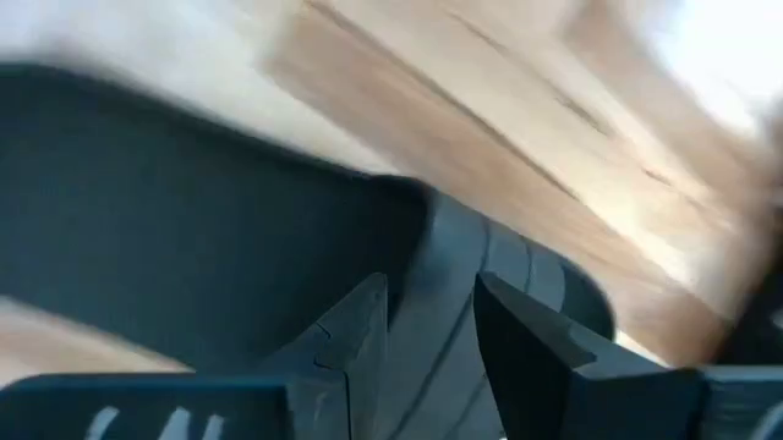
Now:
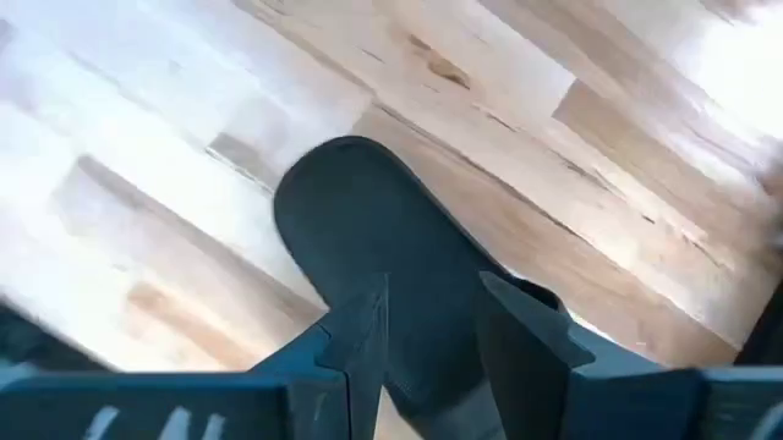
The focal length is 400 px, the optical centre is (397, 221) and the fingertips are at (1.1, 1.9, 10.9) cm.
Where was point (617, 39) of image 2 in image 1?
out of view
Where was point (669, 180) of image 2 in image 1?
[675, 125]
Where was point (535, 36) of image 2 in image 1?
out of view
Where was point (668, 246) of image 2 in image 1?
[665, 204]
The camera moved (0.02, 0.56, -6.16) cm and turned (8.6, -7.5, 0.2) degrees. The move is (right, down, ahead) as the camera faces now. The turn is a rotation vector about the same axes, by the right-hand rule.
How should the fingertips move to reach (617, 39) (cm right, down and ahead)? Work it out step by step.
In image 1: out of view, so can't triangulate
Depth ~ 26.3 cm
Right of the camera ~ 14.6 cm
Down from the camera ~ -12.2 cm
Offset = (right, down, depth) - fingertips = (14.6, -12.2, 26.3) - (1.1, 1.9, 10.9) = (13.5, -14.1, 15.4) cm
Would closing now pinch that exact spot? no
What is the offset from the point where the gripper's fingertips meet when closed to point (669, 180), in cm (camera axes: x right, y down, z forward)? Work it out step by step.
In image 1: (675, 125)
Lens distortion: small
Corrected for the turn = (675, 125) rotated by (-8.6, 7.5, -0.2) degrees = (752, 179)
Disparity in x = 752 - 669 = 83 px
Pixels from centre = 752 - 397 = 355 px
Depth = (focal length * move right - pixels from centre * move ahead) / disparity = (400 * 0.02 - 355 * (-6.16)) / 83 = (8 - (-2186.8)) / 83 = 2194.8 / 83 = 26.4 cm
Right of the camera ~ 18.1 cm
Down from the camera ~ -2.8 cm
Offset = (right, down, depth) - fingertips = (18.1, -2.8, 26.4) - (1.1, 1.9, 10.9) = (17.0, -4.7, 15.5) cm
Would closing now pinch that exact spot? no
